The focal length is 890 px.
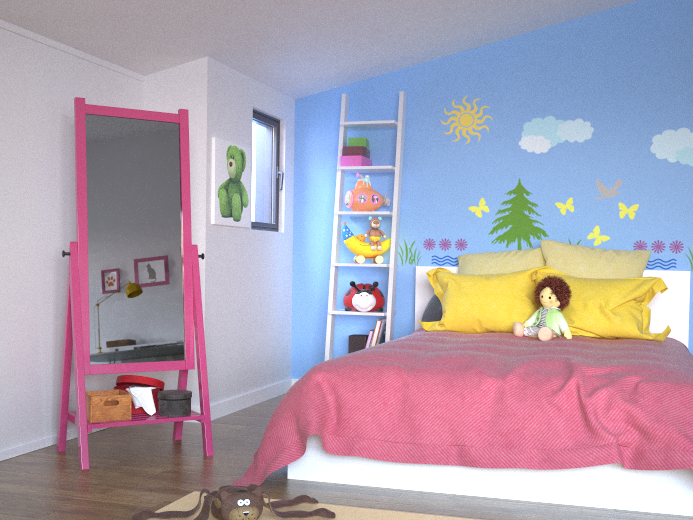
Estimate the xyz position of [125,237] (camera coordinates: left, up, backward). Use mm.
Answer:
(928, 94, -3742)

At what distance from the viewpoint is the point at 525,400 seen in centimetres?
307

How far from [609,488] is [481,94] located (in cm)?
289

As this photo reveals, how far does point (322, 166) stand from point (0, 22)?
2.38 meters

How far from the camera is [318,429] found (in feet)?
10.2

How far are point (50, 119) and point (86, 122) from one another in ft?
0.89

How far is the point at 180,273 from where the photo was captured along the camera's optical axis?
3.85 metres

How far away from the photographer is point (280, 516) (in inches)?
107

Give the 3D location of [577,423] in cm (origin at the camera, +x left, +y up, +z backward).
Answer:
(-79, -56, -298)

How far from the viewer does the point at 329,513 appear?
274cm

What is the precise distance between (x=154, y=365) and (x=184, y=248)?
1.71 ft

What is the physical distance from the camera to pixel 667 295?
486cm

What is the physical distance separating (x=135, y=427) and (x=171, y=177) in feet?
4.22

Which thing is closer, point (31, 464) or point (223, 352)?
point (31, 464)

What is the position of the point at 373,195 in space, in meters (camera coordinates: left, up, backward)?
(-0.16, 0.38, -5.25)

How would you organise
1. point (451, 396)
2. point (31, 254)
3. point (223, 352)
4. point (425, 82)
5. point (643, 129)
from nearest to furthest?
1. point (451, 396)
2. point (31, 254)
3. point (223, 352)
4. point (643, 129)
5. point (425, 82)

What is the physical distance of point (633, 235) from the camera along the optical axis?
5.00m

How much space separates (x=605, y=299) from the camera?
171 inches

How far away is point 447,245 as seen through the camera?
5324 mm

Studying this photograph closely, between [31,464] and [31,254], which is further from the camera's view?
[31,254]

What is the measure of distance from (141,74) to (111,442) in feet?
6.10

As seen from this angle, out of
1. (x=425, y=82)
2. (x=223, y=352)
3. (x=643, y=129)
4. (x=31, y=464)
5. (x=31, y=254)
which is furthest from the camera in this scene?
(x=425, y=82)

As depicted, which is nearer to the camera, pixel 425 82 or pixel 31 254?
pixel 31 254
